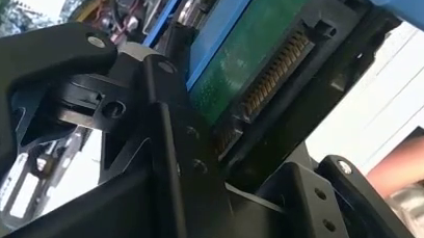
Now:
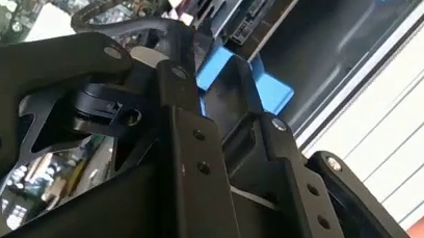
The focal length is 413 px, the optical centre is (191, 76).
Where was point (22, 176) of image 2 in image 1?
hidden
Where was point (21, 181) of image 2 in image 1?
hidden
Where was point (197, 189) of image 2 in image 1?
on the gripper
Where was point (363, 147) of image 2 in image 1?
hidden
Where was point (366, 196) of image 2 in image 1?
on the gripper
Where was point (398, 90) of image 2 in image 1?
hidden
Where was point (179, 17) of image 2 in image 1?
out of view
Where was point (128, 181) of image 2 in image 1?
on the gripper
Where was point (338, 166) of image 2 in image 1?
on the gripper
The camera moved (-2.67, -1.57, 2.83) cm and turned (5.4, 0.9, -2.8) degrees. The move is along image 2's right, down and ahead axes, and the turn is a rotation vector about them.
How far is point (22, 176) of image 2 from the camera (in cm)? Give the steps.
In image 1: hidden, so can't triangulate
Estimated depth ≈ 41.6 cm
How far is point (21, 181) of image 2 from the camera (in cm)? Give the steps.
In image 1: hidden, so can't triangulate
Estimated depth ≈ 42.0 cm
